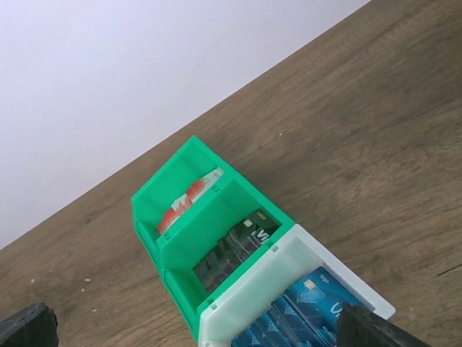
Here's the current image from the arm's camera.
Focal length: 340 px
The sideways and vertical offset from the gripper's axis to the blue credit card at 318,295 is 5.2 inches to the right and 6.9 inches down.
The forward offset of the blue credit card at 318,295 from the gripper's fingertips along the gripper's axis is 8.7 inches.
